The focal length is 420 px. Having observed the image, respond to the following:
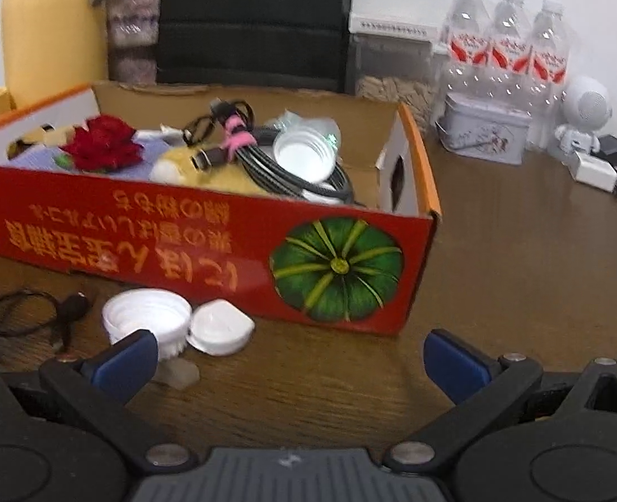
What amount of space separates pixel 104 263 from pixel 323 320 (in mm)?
122

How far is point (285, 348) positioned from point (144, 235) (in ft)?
0.291

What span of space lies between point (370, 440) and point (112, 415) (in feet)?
0.393

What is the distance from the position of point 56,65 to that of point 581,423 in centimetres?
52.5

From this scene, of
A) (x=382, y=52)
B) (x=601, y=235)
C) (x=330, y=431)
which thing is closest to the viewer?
(x=330, y=431)

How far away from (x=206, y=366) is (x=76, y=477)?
0.140 m

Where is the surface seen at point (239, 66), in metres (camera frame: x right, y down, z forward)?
(-0.089, -0.239, 0.501)

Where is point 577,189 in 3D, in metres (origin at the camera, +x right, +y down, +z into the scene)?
(0.328, -0.070, 0.428)

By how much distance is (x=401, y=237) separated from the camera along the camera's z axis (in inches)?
6.90

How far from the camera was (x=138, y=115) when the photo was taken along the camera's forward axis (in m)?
0.400

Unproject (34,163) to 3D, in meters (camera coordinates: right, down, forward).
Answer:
(-0.195, -0.060, 0.247)

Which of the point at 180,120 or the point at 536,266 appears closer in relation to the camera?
the point at 536,266

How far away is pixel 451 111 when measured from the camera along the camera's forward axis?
47.2 centimetres

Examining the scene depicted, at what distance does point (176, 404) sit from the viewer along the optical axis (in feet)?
0.537

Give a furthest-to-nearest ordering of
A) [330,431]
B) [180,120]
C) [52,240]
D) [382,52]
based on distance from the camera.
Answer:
[382,52], [180,120], [52,240], [330,431]

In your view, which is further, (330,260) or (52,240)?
(52,240)

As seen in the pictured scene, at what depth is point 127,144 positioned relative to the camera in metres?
0.271

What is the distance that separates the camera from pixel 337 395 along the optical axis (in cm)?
17.6

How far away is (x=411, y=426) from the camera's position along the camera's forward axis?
0.164 m

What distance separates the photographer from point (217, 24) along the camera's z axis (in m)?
0.479

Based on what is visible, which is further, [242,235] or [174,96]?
[174,96]

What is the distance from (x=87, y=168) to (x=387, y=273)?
0.208 meters

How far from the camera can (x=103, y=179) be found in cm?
17.9
